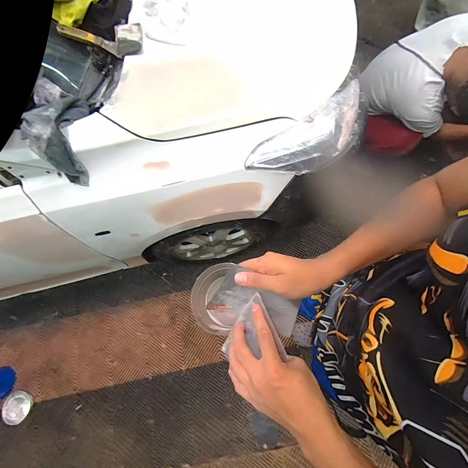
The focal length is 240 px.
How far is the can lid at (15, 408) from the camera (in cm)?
128.5
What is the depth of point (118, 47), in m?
0.644
